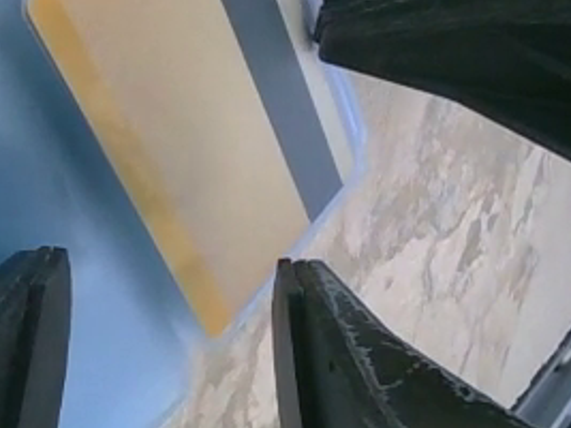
The distance from the camera to the spot at (567, 418) is 48cm.
Out of the spot at (39, 5) and the spot at (542, 95), closest to the camera is the spot at (39, 5).
The distance from the camera to the spot at (422, 1) is 17cm.
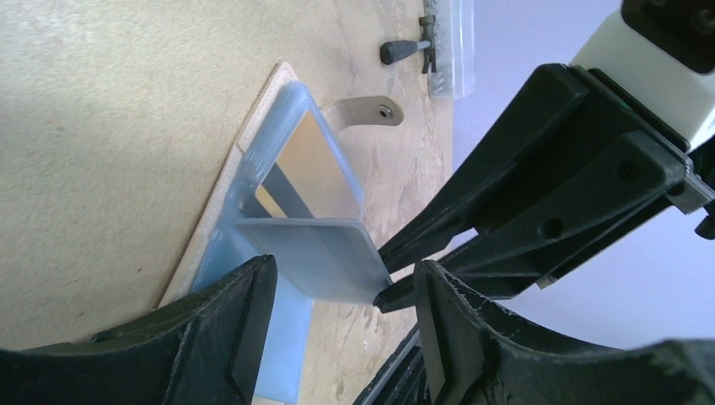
The distance from the camera to the spot at (275, 181) is 16cm.
Out of the spot at (470, 316) and the spot at (341, 383), closest to the camera is the spot at (470, 316).
The distance from the camera to the spot at (612, 93) is 14cm.
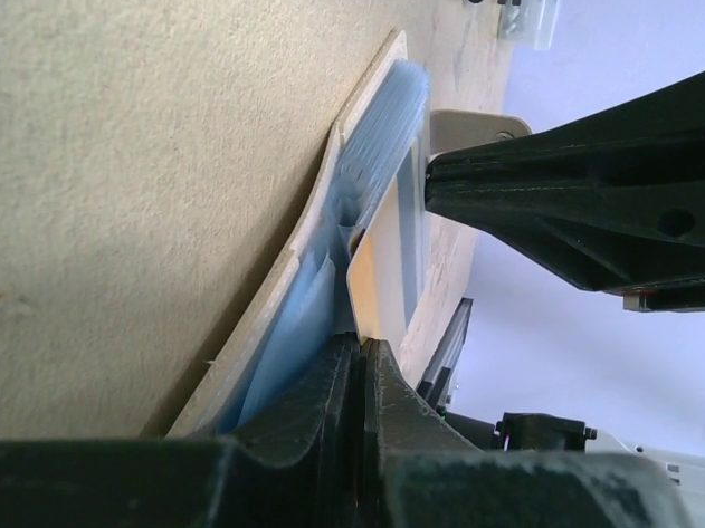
The distance from the camera to the spot at (660, 237) is 13cm.
Out of the spot at (174, 362) and the spot at (607, 373), closest to the camera is the spot at (174, 362).
The distance from the camera to the spot at (198, 336) is 10cm.
